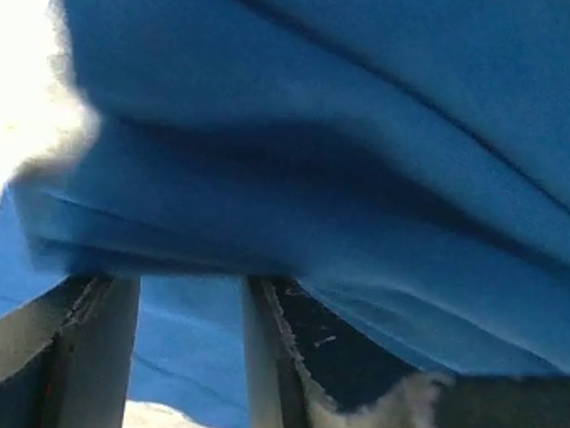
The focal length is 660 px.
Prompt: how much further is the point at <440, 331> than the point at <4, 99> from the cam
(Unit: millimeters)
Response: About 38 millimetres further away.

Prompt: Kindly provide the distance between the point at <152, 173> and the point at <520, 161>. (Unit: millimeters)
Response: I get 71 millimetres.

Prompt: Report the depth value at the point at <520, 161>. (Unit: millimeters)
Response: Its depth is about 125 millimetres.

